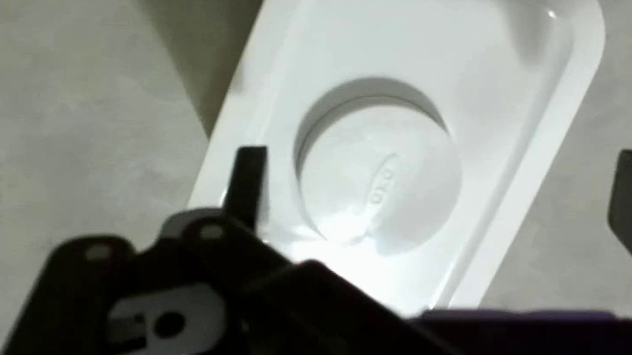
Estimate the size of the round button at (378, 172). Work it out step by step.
Physical size: about 5.3 cm
Endpoints: (301, 155), (459, 191)
Apparent size = sqrt((459 - 301)^2 + (191 - 155)^2) = 162 px
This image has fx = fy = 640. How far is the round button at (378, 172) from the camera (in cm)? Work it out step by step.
Distance = focal length * physical size / apparent size = 640 * 5.3 / 162 = 20.9 cm
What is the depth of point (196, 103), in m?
0.364
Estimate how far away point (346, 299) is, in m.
0.090
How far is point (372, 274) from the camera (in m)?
0.215
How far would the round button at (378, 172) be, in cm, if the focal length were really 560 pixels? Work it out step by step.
Distance = focal length * physical size / apparent size = 560 * 5.3 / 162 = 18.3 cm
